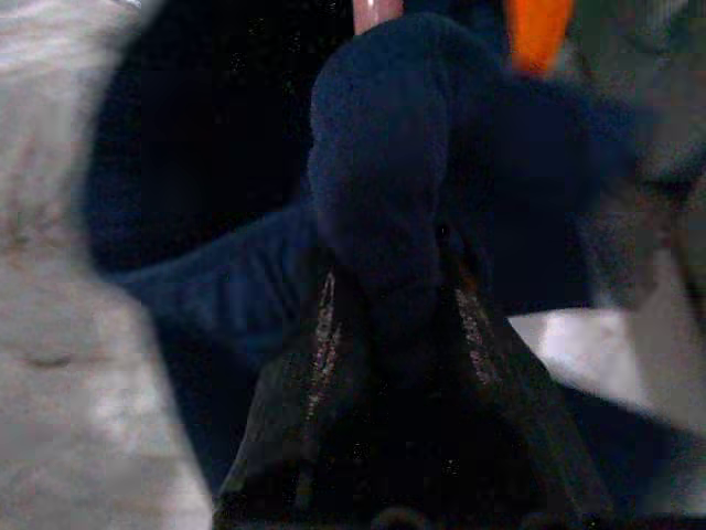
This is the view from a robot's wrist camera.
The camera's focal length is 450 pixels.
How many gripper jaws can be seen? Two jaws
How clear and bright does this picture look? It is dim, grainy and rather blurry.
Tell me by how much the spot at pixel (32, 317) is farther from the camera than the bunched dark navy garment at (375, 142). Give it in inches. Just about 30.2 inches.
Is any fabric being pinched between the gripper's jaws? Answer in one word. Yes
